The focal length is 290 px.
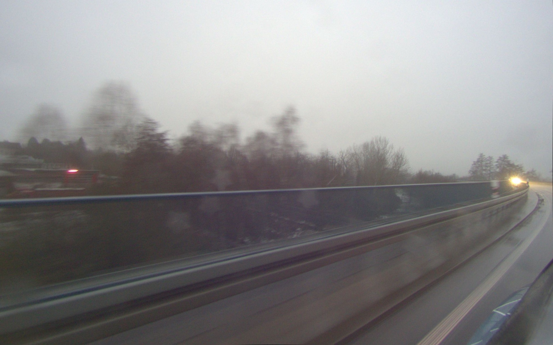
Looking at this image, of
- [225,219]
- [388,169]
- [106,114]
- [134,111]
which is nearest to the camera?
[106,114]

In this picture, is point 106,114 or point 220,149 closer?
point 106,114

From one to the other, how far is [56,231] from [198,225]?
16497mm

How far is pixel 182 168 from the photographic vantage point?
3097 centimetres

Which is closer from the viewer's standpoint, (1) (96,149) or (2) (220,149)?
(1) (96,149)

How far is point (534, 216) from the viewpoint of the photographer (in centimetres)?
1018

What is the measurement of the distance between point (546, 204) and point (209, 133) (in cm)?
2727

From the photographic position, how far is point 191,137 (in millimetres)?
34113

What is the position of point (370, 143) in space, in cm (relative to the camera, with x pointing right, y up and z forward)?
(2458, 612, 7166)

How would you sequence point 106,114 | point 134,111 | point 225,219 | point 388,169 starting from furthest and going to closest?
point 388,169 → point 225,219 → point 134,111 → point 106,114

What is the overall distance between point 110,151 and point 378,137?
61.5m

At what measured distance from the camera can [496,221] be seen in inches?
331

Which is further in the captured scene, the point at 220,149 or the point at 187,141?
the point at 187,141

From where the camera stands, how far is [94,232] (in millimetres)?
25179

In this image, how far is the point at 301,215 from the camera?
78.1ft

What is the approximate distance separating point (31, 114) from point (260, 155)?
20789 millimetres

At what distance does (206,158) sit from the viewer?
33486mm

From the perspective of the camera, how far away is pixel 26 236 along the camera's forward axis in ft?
41.5

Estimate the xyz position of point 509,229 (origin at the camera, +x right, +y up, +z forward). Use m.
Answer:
(6.06, -1.49, 7.34)

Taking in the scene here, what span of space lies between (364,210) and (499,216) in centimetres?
634

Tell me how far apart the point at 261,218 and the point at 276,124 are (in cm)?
1044

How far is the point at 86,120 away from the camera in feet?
68.8

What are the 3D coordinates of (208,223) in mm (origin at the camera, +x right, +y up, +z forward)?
(-5894, -4797, 26191)
